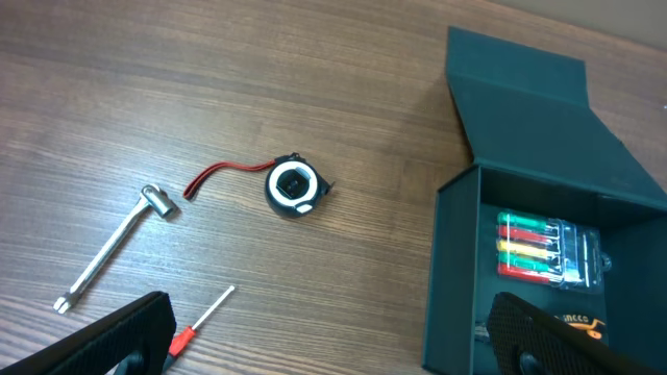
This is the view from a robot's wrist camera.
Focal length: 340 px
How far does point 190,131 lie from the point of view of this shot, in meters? about 0.359 meters
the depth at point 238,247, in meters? about 0.327 meters
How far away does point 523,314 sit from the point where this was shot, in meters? about 0.079 meters
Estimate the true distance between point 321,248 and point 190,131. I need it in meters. about 0.186 meters
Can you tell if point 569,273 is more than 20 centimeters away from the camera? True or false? true
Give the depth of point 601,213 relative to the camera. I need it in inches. about 13.2 inches
